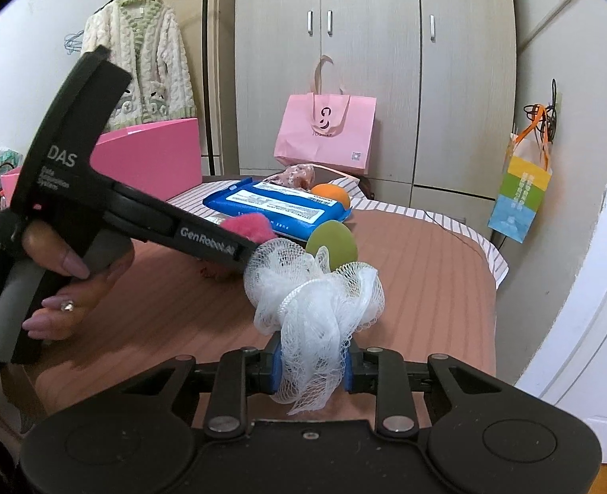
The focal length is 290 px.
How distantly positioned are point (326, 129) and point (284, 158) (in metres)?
0.175

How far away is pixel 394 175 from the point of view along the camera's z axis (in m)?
1.030

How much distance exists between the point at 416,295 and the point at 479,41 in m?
1.036

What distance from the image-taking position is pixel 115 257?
0.138 metres

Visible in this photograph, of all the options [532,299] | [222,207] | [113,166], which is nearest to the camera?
[222,207]

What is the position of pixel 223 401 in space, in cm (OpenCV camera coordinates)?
(-2.0, 3.7, 6.3)

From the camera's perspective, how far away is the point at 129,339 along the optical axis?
0.527 ft

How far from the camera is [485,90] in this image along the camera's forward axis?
77.9 centimetres

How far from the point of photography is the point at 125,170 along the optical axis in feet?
1.029

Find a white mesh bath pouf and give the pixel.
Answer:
[314, 296]

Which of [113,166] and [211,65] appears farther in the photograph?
[211,65]

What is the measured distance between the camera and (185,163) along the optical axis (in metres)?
0.416

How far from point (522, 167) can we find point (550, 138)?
0.144 meters

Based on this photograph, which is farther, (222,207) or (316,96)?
(316,96)

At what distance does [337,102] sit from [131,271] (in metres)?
0.882

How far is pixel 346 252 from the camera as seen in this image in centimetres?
20.3

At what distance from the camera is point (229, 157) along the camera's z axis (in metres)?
1.392

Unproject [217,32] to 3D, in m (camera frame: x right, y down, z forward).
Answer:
(-0.398, -0.991, 1.058)
